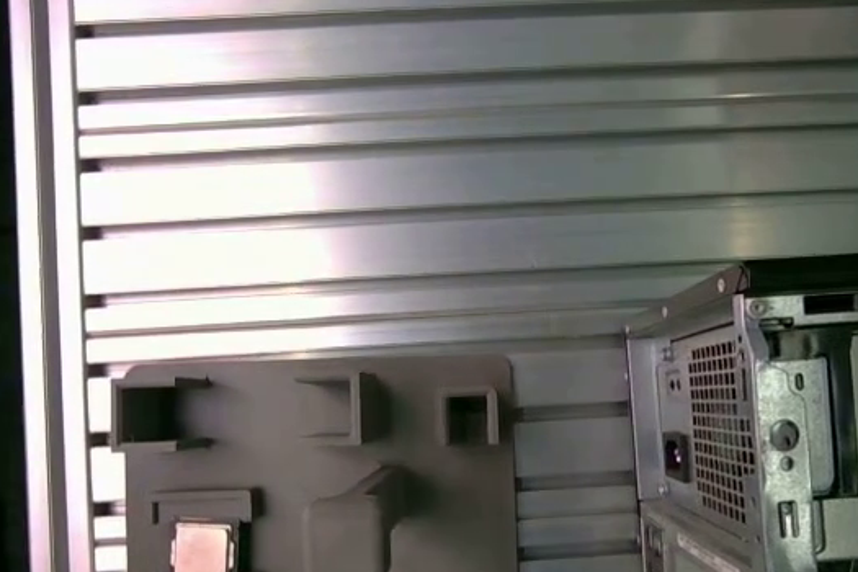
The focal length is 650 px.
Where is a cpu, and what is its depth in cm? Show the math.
Pixel: (203, 553)
Edge pixels: (170, 551), (234, 554)
Size in the image = √((234 - 170)² + (554 - 551)²) = 64 px
Actual size ≈ 3.5 cm
Distance = focal length · actual size / size in the image = 650 · 3.5 / 64 = 35.5 cm
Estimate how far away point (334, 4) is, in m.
0.380
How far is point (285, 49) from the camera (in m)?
0.380
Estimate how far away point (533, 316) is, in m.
0.378
